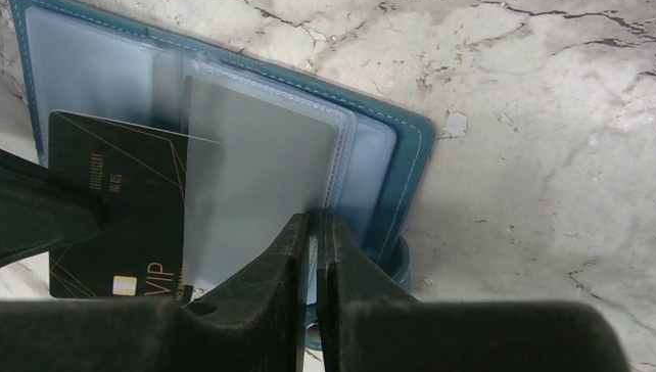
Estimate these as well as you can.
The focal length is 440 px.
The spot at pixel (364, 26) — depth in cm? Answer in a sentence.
It's about 12.5 centimetres away.
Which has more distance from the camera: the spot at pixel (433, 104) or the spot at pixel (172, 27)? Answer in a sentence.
The spot at pixel (172, 27) is further.
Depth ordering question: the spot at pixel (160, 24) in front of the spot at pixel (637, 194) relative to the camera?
no
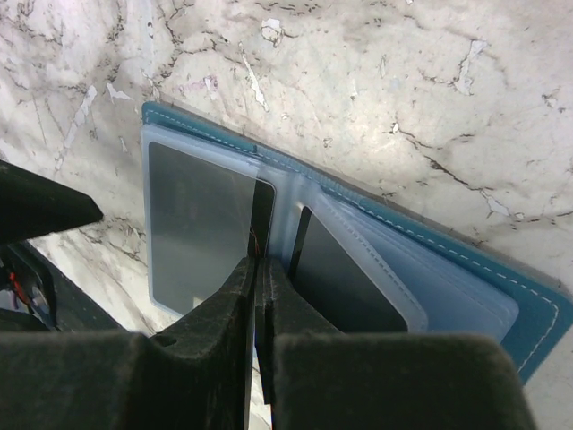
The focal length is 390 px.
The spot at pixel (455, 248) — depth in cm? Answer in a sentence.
It's about 10.2 centimetres away.
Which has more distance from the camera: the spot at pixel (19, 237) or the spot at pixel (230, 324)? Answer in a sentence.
The spot at pixel (19, 237) is further.
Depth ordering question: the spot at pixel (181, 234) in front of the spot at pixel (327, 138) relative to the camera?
no
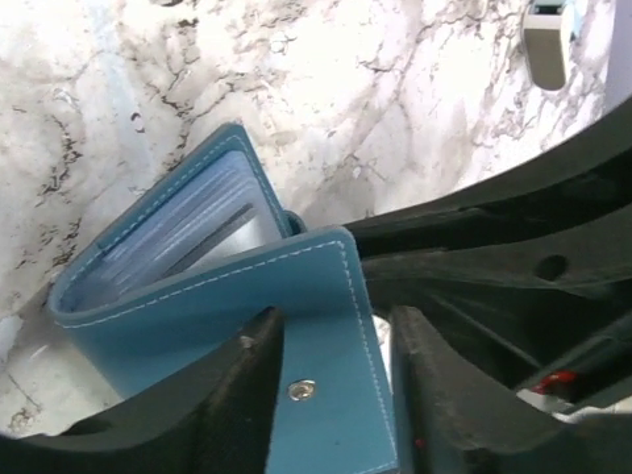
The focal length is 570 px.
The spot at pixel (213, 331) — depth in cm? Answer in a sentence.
It's about 14.4 centimetres away.
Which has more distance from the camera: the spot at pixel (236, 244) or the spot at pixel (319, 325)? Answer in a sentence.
The spot at pixel (236, 244) is further.
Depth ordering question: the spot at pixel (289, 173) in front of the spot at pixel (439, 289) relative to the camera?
no
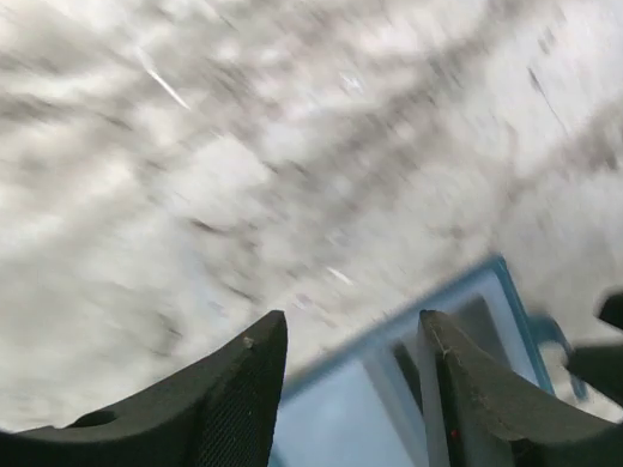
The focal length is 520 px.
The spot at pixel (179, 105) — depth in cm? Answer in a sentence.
It's about 21.6 centimetres away.
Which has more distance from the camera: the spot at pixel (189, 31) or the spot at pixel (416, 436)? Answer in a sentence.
The spot at pixel (416, 436) is further.
